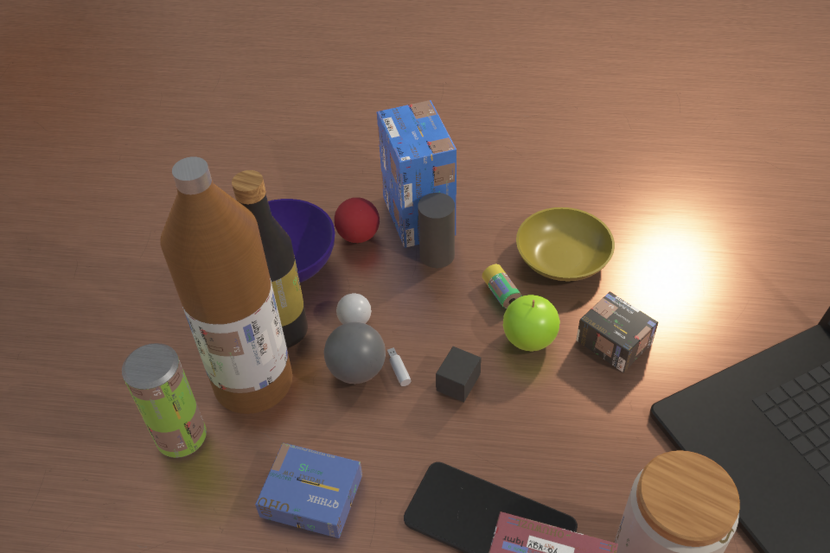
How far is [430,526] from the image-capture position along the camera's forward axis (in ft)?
2.752

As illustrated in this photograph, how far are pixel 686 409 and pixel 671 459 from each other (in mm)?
197

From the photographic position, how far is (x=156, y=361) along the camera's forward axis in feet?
2.698

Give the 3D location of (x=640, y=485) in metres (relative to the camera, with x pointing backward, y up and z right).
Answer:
(-0.714, -0.170, 0.184)

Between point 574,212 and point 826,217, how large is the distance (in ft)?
1.061

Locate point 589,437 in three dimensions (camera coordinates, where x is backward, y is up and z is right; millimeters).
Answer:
(-907, -167, 181)

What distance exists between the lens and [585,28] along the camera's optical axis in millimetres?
1400

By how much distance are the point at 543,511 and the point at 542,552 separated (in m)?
0.188

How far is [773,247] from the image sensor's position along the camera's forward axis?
107.5cm

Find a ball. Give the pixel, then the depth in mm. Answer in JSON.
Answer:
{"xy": [356, 219], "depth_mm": 1060}

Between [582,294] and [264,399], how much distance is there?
389mm

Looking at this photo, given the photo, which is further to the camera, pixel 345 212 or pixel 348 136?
pixel 348 136

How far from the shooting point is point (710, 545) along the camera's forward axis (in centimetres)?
69.4

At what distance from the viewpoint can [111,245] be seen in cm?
111.1

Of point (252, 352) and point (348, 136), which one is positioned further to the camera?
point (348, 136)

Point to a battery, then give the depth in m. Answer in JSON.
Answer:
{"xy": [501, 285], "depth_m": 1.015}

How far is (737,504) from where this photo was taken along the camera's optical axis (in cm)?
70.0

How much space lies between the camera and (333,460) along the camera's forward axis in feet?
2.843

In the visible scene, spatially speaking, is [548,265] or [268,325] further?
[548,265]
